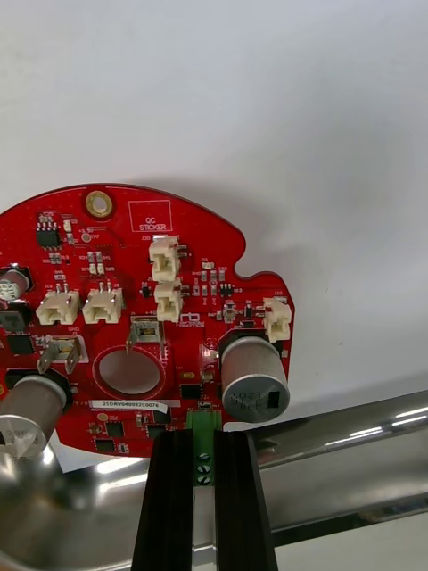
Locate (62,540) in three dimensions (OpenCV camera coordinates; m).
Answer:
(-0.053, 0.098, 0.129)

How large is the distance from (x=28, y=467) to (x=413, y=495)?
0.468 feet

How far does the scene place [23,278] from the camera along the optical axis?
9.3 cm

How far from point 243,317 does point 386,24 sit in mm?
88

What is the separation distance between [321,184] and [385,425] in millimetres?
104

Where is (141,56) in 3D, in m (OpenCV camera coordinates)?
(-0.017, -0.057, 0.090)

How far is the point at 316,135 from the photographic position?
0.333ft

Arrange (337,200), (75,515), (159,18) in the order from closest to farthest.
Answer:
(159,18) → (337,200) → (75,515)

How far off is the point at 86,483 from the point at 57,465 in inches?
0.56

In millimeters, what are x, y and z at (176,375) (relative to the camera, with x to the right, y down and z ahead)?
(-9, 30, 108)

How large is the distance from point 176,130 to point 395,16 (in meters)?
0.065

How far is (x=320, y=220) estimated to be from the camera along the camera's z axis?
11.2 cm

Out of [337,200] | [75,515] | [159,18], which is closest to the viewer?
[159,18]

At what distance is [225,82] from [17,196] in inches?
2.64

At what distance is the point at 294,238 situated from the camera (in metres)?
0.114

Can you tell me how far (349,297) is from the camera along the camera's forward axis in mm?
124

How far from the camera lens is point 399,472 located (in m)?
0.130

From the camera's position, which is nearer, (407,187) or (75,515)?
(407,187)

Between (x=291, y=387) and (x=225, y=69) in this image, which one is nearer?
(x=225, y=69)

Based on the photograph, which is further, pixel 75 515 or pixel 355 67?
pixel 75 515

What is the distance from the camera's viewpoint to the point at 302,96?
9.7 cm

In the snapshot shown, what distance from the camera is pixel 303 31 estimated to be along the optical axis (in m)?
0.091

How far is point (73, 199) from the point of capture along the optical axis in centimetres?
8.5
